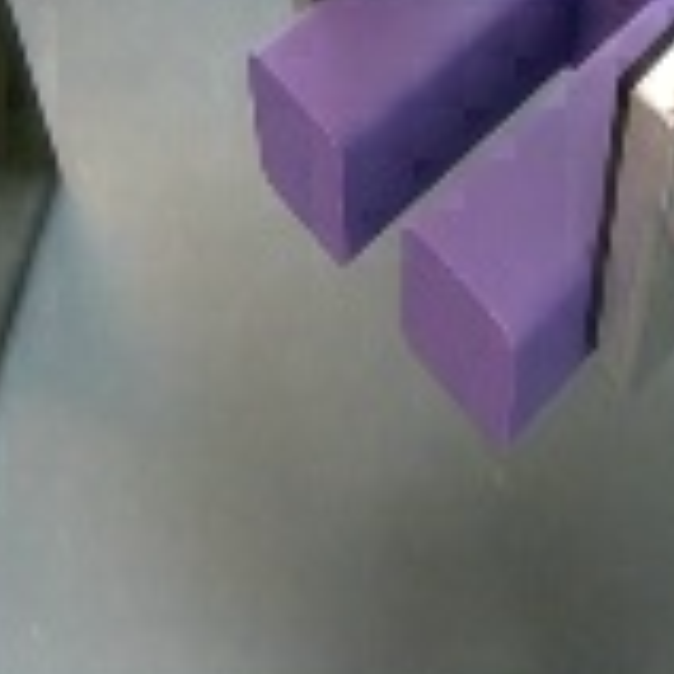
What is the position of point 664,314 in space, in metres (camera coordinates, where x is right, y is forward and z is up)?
(0.042, 0.125, 0.002)

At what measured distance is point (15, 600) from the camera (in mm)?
214

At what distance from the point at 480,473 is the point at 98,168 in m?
0.118

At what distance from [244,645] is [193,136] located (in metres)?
0.109

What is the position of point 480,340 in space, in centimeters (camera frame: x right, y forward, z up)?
(1.9, 12.6, 0.0)

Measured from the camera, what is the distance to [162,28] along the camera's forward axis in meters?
0.289

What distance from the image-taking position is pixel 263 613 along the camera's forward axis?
0.209 m

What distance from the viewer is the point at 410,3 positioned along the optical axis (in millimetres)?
149

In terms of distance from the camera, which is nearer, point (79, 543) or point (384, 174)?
point (384, 174)

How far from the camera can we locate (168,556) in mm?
216

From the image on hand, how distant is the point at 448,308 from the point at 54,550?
0.399ft

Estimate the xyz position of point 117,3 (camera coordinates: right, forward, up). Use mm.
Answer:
(-62, 294, 72)

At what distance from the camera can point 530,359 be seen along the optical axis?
12.4cm

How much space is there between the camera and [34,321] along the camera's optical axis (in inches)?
9.67

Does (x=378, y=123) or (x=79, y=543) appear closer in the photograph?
(x=378, y=123)

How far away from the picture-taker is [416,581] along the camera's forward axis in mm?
210

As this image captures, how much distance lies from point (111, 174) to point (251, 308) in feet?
0.166

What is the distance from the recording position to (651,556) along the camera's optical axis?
8.23 inches

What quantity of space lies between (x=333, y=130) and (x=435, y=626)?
0.318 feet
